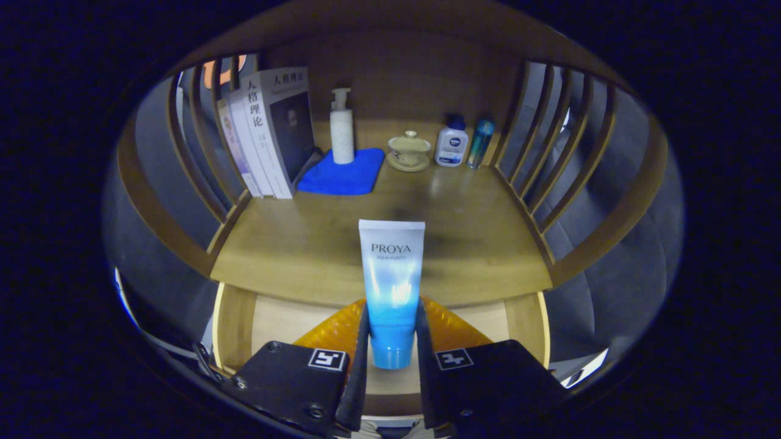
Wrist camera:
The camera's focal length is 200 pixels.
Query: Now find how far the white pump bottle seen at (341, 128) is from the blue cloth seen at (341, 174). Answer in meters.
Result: 0.104
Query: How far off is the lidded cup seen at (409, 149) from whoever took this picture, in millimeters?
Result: 333
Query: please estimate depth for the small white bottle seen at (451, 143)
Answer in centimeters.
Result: 35.3
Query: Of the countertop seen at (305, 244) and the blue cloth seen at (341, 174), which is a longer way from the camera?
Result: blue cloth
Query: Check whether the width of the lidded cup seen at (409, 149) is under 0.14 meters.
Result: Yes.
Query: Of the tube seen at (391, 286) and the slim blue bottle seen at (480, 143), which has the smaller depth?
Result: tube
